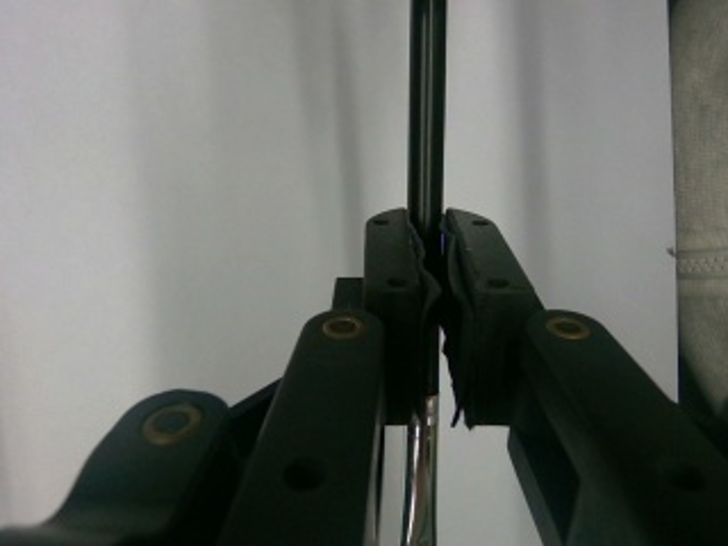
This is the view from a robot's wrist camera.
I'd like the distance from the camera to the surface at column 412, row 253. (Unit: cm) approx. 9.3 centimeters
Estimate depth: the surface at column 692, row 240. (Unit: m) approx. 0.193 meters
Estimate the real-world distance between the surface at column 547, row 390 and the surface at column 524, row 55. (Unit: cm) approx. 14.0 centimeters
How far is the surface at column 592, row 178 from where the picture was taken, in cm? approx. 16.8 centimeters
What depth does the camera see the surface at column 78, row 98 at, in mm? approx. 188 millimeters
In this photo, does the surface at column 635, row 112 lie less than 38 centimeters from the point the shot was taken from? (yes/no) yes
